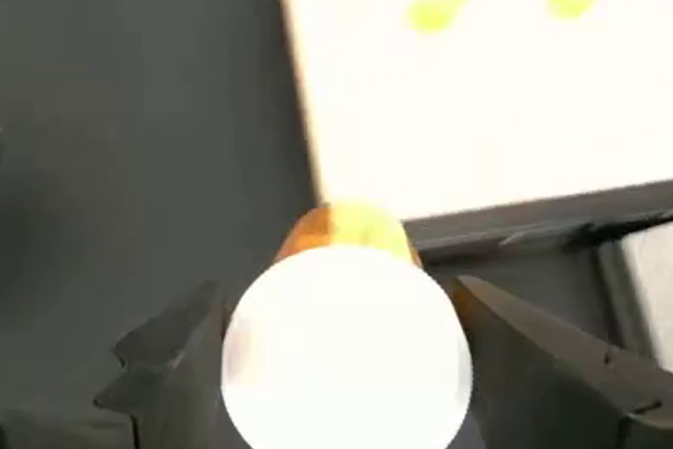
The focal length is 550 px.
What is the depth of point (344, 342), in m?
0.09
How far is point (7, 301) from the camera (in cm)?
38.7
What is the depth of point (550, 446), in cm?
7.1
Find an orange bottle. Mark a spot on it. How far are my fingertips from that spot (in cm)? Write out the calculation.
Where the fingertips would meet: at (336, 297), depth ≈ 10.9 cm
Orange bottle: at (344, 354), depth ≈ 9.2 cm
Forward = object depth − fingertip depth = 9.2 − 10.9 = -1.7 cm
Right of the fingertips ≈ 0.0 cm
Down from the fingertips ≈ 0.7 cm
Total distance = √(forward² + right² + down²) = √((-1.7)² + 0.0² + 0.7²) = 1.8 cm
